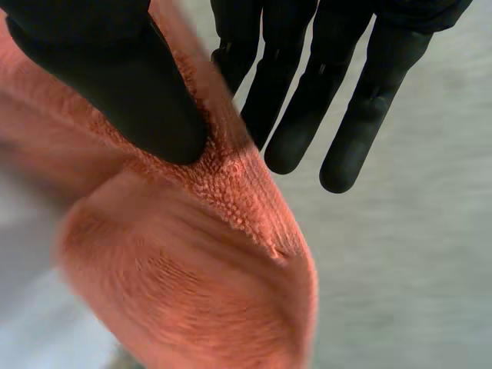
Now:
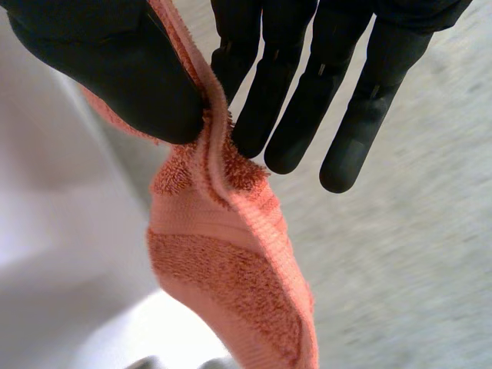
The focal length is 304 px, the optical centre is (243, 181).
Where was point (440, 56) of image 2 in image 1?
[460, 74]
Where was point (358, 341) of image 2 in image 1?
[352, 305]
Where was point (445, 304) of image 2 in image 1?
[429, 285]
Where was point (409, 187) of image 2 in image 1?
[413, 187]
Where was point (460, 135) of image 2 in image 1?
[467, 147]
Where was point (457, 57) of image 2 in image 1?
[475, 76]
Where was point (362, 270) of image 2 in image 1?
[363, 250]
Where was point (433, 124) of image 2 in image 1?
[443, 135]
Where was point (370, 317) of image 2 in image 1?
[365, 287]
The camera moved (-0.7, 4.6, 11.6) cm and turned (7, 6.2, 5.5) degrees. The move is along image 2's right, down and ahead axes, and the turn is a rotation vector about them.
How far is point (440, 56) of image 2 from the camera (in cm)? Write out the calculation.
Same point in image 1: (460, 74)
Lens distortion: small
Without the rotation = (460, 74) rotated by (-7, -6.2, -5.5) degrees = (399, 103)
Disparity in y = 103 - 56 = 47 px
Pixels from centre = 103 - 181 = -78 px
Depth = (focal length * move down - pixels from centre * move ahead) / disparity = (304 * 4.6 - (-78) * 11.6) / 47 = (1398.4 - (-904.8)) / 47 = 2303.2 / 47 = 49.0 cm
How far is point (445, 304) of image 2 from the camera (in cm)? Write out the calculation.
Same point in image 1: (429, 285)
Lens distortion: small
Without the rotation = (429, 285) rotated by (-7, -6.2, -5.5) degrees = (404, 304)
Disparity in x = 404 - 445 = -41 px
Pixels from centre = 404 - 243 = 161 px
Depth = (focal length * move right - pixels from centre * move ahead) / disparity = (304 * (-0.7) - 161 * 11.6) / (-41) = (-212.8 - 1867.6) / (-41) = -2080.4 / (-41) = 50.7 cm
